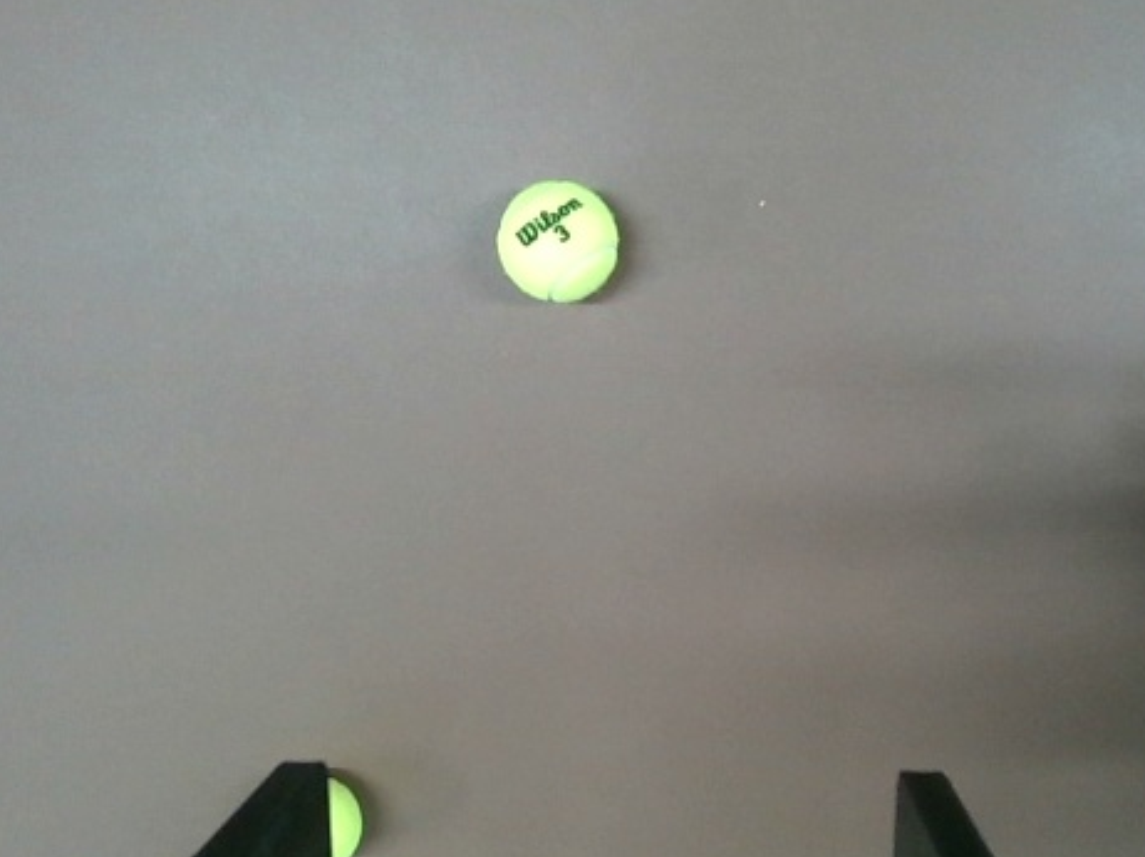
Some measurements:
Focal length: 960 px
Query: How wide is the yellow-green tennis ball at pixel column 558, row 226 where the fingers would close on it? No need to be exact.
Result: Looks like 7 centimeters.
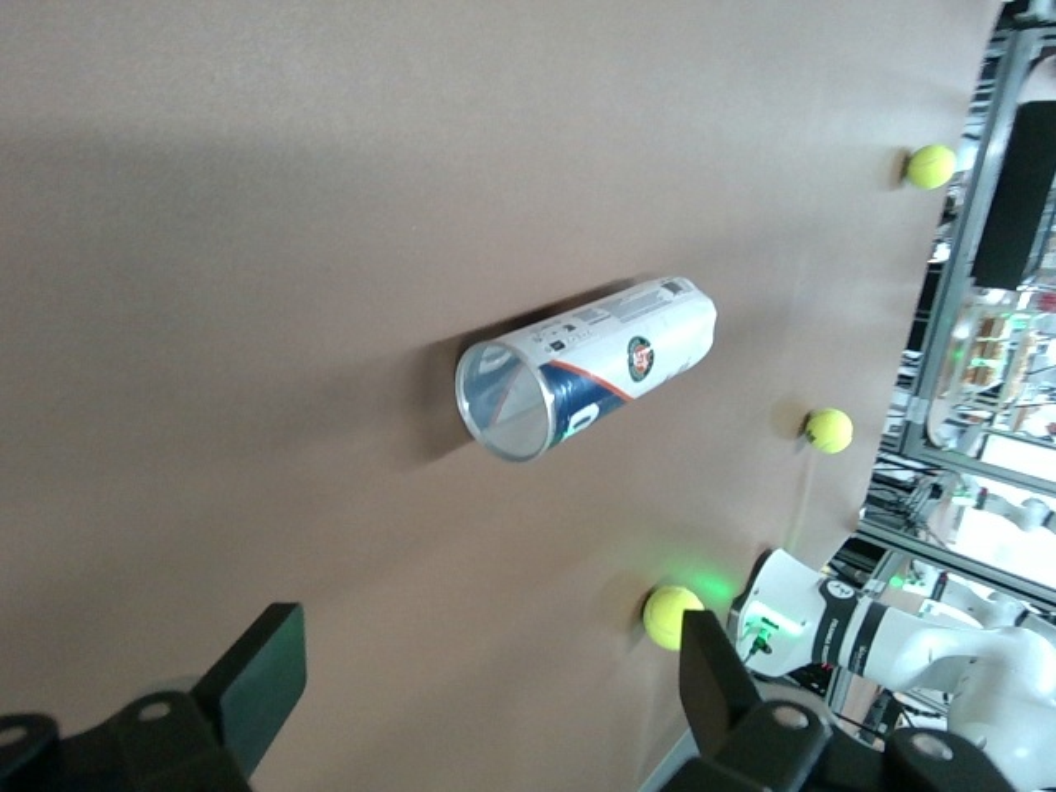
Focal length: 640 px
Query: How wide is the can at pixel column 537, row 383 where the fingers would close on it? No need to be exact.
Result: Looks like 7 centimeters.
